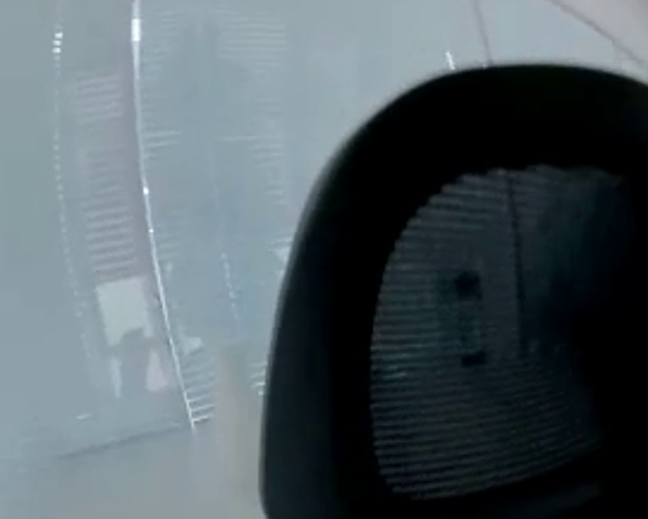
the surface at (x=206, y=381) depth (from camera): 77.3 cm
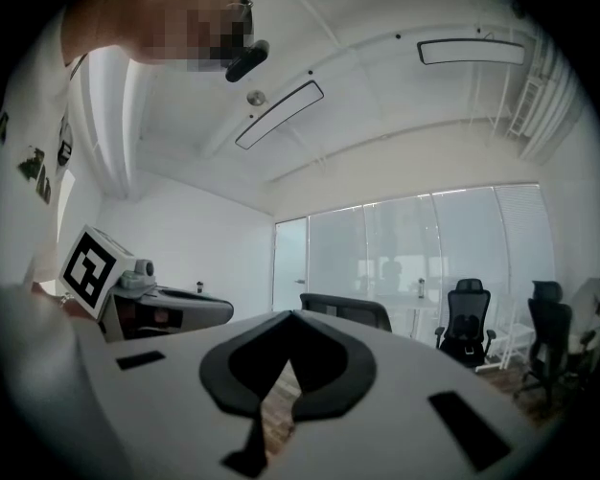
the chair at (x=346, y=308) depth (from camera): 39.8 cm
